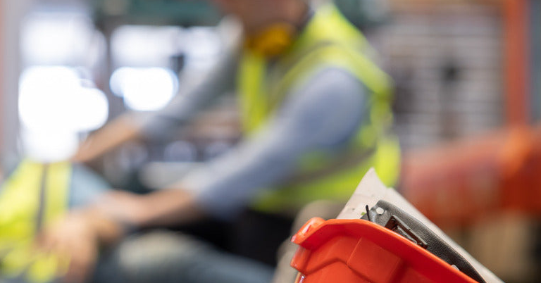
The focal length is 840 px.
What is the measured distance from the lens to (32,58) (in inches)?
349

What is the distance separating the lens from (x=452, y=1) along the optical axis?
32.1 feet

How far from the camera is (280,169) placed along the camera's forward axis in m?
2.06

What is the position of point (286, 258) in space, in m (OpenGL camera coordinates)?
(0.03, -0.24, -1.71)

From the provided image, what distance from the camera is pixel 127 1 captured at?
4.42 m

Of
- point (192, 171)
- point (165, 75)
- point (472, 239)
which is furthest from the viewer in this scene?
point (165, 75)

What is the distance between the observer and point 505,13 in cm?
981

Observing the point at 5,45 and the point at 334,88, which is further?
the point at 5,45

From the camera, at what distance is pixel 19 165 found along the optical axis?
2.48 meters

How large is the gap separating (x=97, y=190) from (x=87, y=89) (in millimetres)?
6526

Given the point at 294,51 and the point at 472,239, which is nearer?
the point at 294,51

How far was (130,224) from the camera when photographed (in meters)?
2.08

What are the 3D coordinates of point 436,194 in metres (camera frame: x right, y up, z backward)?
(1.28, -0.41, -6.51)

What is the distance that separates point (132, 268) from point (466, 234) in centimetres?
446

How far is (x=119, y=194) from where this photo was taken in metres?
2.48

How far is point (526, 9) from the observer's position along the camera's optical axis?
9805 millimetres

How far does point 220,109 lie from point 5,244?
5467 millimetres

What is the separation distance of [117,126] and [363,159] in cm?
81

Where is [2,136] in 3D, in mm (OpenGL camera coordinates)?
(-1981, 40, -6118)

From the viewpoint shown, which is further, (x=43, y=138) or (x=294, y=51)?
(x=43, y=138)

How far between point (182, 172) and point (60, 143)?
17.5 ft

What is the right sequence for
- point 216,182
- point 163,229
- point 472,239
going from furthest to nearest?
point 472,239
point 163,229
point 216,182

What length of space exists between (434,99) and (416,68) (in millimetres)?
403
